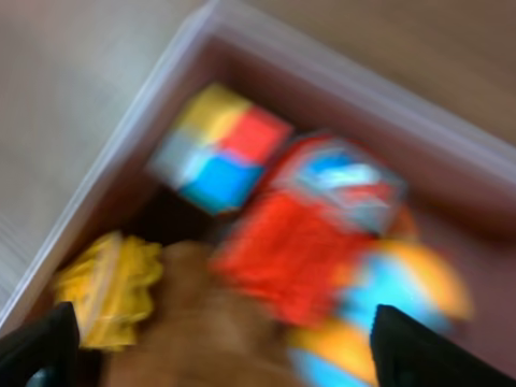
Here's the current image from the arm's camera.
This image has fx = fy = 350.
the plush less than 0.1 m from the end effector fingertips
Yep.
